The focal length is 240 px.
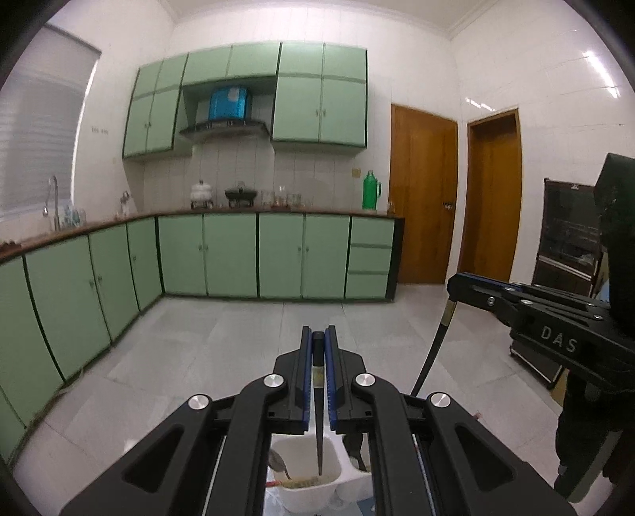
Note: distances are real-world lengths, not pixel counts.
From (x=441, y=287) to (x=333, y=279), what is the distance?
1497mm

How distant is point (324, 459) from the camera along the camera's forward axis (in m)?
0.204

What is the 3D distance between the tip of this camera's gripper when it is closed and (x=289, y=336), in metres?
1.509

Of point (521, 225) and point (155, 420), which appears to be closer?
point (155, 420)

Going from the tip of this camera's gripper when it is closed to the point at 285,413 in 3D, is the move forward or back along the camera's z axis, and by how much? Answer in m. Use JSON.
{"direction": "back", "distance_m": 0.065}

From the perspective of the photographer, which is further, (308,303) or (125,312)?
(308,303)

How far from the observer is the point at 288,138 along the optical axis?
176.7 centimetres

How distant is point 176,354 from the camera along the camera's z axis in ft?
4.045

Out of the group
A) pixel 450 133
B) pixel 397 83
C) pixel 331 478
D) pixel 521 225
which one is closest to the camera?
pixel 331 478

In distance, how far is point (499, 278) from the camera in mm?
1959

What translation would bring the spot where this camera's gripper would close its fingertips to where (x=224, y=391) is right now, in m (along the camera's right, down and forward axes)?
(-0.459, 0.563, 0.896)

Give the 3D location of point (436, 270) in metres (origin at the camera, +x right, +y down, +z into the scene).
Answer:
(1.446, 0.003, 2.707)

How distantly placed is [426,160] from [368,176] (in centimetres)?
99.4

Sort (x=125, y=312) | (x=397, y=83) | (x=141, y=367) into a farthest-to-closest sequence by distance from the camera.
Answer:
(x=397, y=83) > (x=125, y=312) > (x=141, y=367)

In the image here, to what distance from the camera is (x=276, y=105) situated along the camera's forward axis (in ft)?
5.460

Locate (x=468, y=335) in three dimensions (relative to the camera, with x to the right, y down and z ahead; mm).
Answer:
(1176, 515, 1583)

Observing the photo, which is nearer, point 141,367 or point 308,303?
point 141,367

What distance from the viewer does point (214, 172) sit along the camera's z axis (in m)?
2.192

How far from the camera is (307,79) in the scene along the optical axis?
1606 mm

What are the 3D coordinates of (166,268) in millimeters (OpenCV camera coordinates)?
(-1368, -16, 1903)

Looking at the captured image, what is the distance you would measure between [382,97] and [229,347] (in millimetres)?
2738

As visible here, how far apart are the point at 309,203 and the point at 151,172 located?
6.073 ft

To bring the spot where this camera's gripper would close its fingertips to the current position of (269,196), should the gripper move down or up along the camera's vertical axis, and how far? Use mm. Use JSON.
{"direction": "up", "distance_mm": 647}

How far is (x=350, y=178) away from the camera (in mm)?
2330

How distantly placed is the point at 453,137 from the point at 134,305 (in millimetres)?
3613

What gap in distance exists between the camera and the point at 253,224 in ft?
6.095

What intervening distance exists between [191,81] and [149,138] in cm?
65.7
